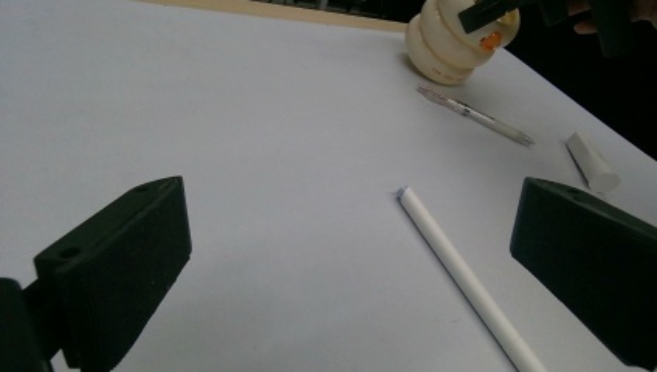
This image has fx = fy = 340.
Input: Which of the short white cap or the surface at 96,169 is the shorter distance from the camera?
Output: Of the short white cap and the surface at 96,169, the camera is closer to the surface at 96,169.
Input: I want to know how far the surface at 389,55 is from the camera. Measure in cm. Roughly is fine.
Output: The distance from the camera to the surface at 389,55 comes out to 44 cm.
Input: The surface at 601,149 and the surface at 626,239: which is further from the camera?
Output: As for the surface at 601,149 and the surface at 626,239, the farther away is the surface at 601,149.
